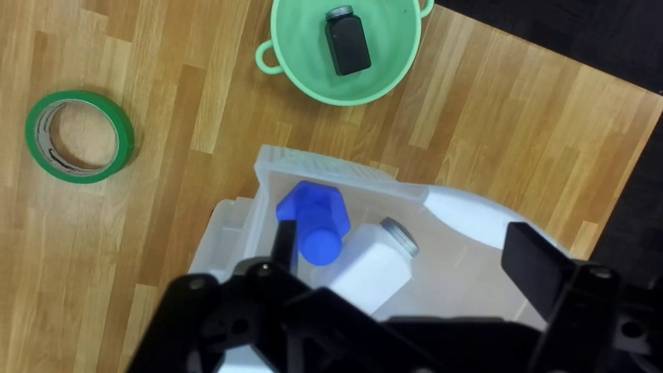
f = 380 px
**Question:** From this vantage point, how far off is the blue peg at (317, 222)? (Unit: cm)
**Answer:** Maybe 20.4 cm.

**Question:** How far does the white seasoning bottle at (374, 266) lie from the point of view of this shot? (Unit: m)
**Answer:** About 0.229 m.

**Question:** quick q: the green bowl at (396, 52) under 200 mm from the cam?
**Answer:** No

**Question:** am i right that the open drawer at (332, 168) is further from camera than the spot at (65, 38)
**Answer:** No

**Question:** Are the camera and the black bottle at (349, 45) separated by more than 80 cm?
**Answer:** No

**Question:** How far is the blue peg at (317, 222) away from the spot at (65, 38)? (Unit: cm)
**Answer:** Around 38.3 cm.

